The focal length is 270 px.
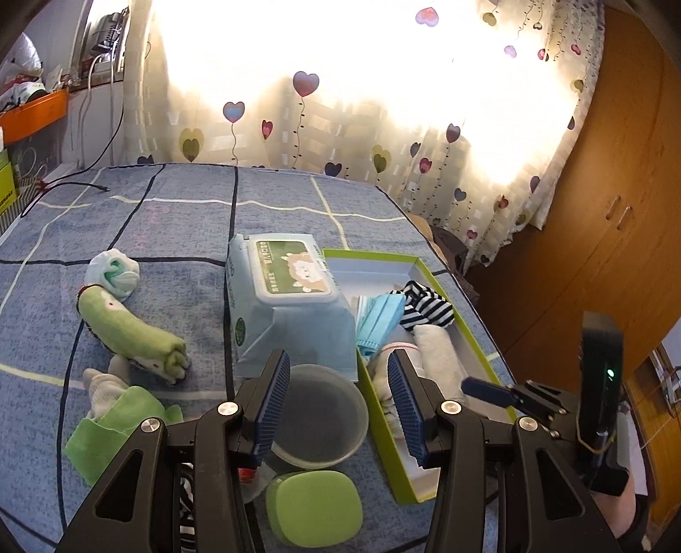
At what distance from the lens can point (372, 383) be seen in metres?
0.207

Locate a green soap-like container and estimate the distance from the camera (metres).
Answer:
(316,507), 0.105 metres

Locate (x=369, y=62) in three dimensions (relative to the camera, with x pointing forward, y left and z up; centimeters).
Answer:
(48.8, -7.1, 50.7)

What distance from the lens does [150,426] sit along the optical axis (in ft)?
0.195

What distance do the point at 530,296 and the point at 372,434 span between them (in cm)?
94.3

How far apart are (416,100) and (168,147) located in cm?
61.4

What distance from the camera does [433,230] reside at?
0.919m

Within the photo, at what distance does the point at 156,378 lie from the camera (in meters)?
0.175

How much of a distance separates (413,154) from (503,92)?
1.345 feet

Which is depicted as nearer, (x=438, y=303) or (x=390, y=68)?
(x=438, y=303)

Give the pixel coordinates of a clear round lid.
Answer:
(321,415)

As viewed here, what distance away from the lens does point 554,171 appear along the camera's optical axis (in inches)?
26.46

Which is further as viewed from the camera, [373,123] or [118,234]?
[373,123]

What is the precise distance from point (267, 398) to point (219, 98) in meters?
0.569

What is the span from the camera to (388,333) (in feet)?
0.827

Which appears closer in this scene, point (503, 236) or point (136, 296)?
point (136, 296)

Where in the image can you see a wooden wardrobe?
(602,234)

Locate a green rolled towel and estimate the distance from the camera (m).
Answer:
(132, 331), 0.150 m

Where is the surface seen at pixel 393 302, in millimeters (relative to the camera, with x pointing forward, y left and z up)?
(272, -54, -26)

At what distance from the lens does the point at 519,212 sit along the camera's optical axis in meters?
0.786

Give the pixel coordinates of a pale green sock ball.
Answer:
[114,274]

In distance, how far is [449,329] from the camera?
1.045ft

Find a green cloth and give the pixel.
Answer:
(114,428)
